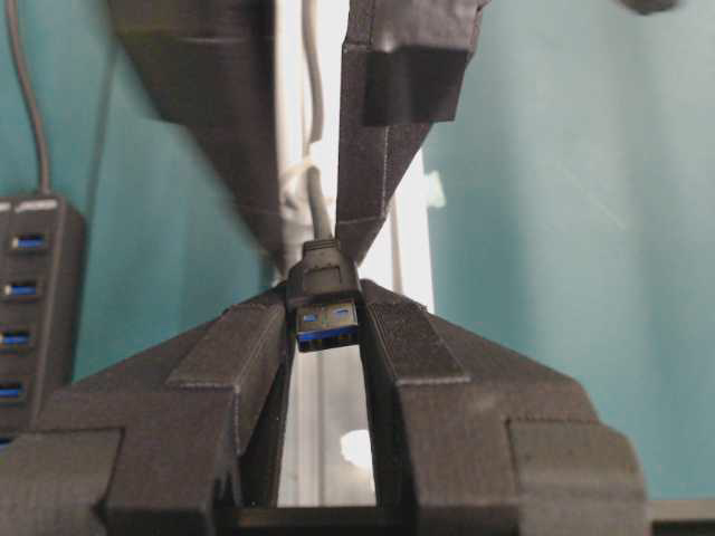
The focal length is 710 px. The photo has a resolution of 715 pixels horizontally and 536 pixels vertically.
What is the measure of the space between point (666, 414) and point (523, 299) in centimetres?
6.7

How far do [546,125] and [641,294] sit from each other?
0.086 metres

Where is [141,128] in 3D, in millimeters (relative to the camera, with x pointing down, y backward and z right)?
(-64, -333, -95)

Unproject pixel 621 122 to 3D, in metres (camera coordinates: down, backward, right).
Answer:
(-0.063, -0.315, 0.123)

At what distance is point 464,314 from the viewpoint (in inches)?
11.23

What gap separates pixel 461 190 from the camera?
0.308 metres

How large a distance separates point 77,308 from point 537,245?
0.194 m

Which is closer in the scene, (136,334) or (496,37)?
(136,334)

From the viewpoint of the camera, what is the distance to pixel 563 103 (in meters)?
0.321

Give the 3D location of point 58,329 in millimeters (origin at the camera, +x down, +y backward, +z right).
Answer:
(26, -285, -115)

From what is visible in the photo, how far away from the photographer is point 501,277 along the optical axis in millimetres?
290

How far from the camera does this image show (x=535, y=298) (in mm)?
285

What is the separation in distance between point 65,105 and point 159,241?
0.302 ft

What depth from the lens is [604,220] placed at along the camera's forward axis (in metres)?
0.297

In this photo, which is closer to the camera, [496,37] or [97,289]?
[97,289]

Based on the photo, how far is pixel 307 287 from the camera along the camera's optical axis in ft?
0.504

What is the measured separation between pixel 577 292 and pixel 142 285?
0.589 ft

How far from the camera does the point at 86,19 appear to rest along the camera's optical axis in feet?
1.190

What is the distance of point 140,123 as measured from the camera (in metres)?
0.334

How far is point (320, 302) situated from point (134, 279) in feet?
0.563
